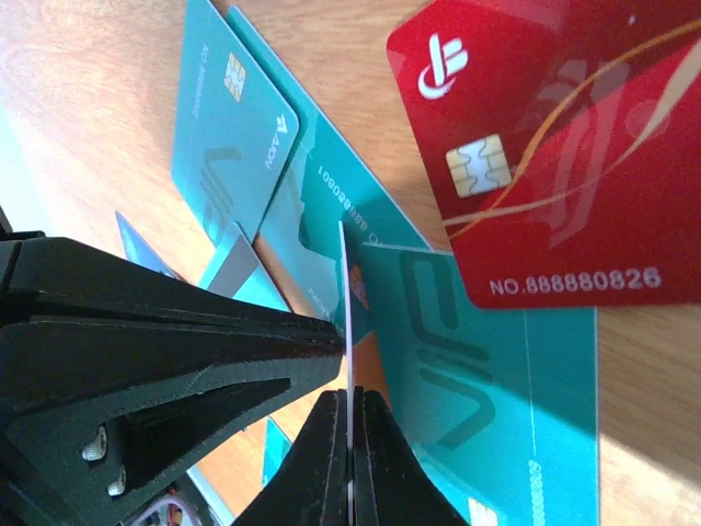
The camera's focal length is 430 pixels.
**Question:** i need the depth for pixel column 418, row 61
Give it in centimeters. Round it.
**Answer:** Approx. 7 centimeters

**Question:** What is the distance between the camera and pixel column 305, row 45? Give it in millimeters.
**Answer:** Approx. 95 millimeters

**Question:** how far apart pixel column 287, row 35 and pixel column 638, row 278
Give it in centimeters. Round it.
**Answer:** Approx. 9 centimeters

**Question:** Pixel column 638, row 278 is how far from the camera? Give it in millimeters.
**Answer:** Approx. 61 millimeters

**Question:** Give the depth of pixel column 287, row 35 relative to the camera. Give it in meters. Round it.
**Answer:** Approx. 0.10 meters

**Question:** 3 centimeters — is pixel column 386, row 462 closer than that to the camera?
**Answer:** No

